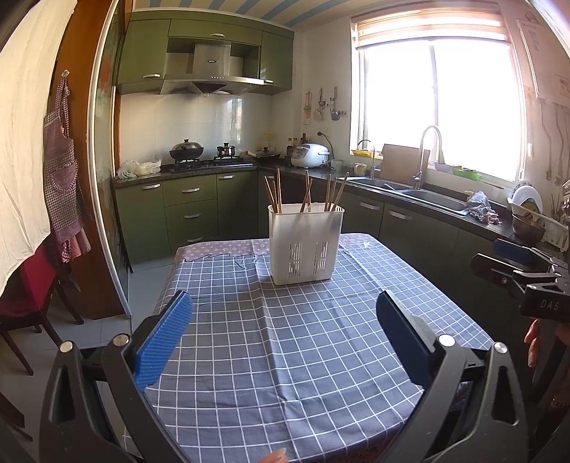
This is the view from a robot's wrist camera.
camera to the white slotted utensil holder near (306, 243) distance pls
=> About 0.433 m
I want to know how far the blue checked cloth near (293, 342) is from point (177, 167).
=> About 1.912 m
Length of the straight line joining the white slotted utensil holder near (306, 243) and point (165, 66)?
=> About 1.985 m
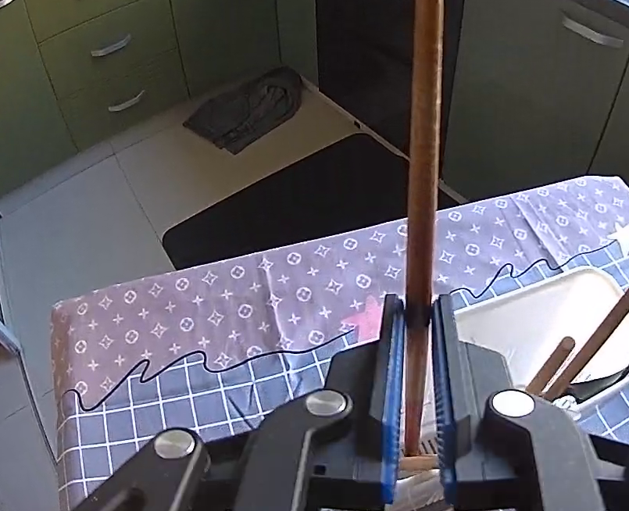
camera to the brown chopstick near (425, 149) distance pls
=> About 0.103 m
I want to know how far the white rectangular container near (575, 306) is from the black floor mat near (294, 205).
=> About 1.269 m
Length of the straight line joining point (205, 271) and the brown chopstick near (425, 149)?
=> About 0.351 m
